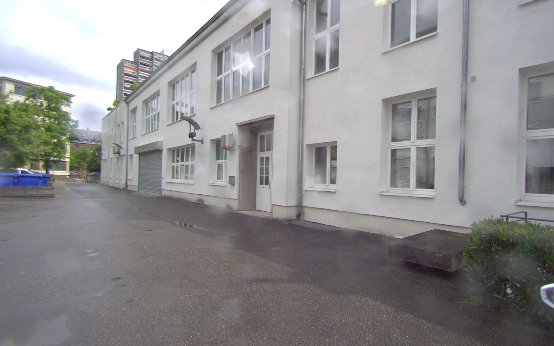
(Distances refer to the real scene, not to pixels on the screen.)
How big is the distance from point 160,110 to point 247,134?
10833 mm

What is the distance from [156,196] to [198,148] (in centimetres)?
479

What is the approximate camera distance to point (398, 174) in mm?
8582

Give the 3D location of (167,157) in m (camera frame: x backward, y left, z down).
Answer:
(-19.17, 7.52, -1.12)

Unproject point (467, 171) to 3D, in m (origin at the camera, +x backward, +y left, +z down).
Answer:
(-5.91, -3.92, -0.08)

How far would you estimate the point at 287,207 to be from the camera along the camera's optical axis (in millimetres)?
9636

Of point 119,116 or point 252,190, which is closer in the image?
point 252,190

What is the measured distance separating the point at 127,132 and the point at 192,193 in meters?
16.5

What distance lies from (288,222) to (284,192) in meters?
0.97

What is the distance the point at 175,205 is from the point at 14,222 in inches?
217

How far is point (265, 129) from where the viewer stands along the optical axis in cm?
1183

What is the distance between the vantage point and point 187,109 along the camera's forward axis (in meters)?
16.7

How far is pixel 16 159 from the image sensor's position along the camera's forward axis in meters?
23.4

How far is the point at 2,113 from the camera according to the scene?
20.3 meters

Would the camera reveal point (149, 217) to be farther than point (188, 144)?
No

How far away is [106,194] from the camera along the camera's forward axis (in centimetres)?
1798

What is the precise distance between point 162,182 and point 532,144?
18844 mm

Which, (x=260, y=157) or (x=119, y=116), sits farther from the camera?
(x=119, y=116)

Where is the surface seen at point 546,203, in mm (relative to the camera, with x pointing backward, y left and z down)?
(-4952, -4663, 483)

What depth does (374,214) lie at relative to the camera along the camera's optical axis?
24.9 ft

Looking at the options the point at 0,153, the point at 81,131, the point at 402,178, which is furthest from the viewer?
the point at 81,131

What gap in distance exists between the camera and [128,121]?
1093 inches

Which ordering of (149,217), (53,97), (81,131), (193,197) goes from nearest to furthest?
1. (149,217)
2. (193,197)
3. (53,97)
4. (81,131)
